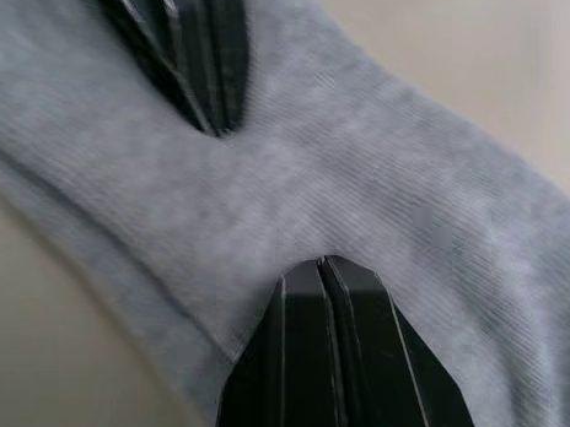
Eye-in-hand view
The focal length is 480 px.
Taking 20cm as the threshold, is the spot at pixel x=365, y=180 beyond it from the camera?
no
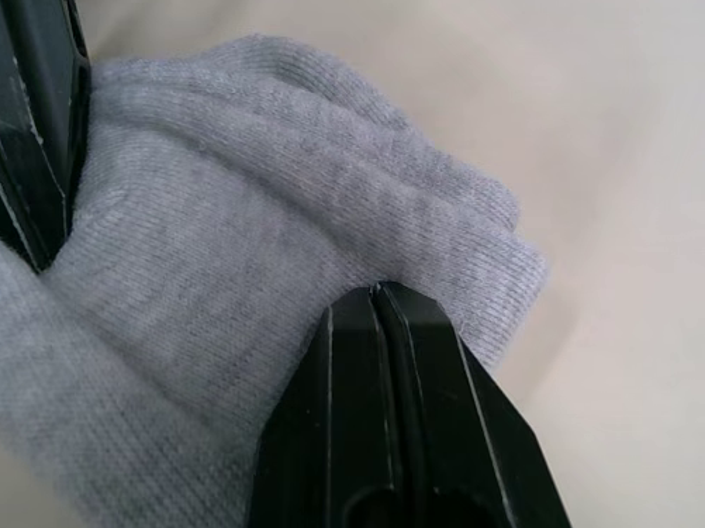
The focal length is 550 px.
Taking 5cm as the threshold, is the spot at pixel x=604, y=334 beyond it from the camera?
yes
